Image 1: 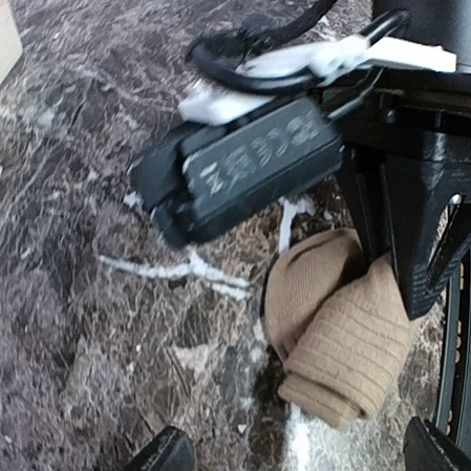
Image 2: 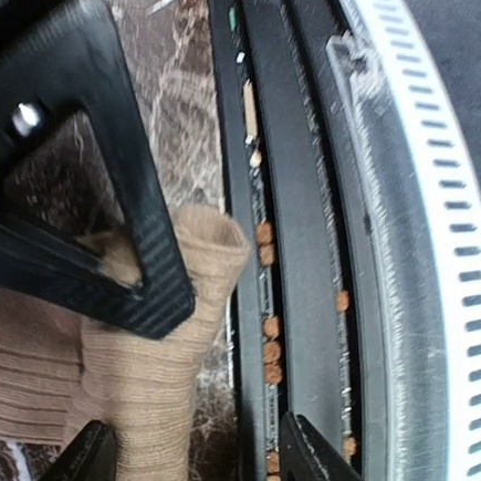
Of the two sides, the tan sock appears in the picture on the left.
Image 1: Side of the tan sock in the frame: right.
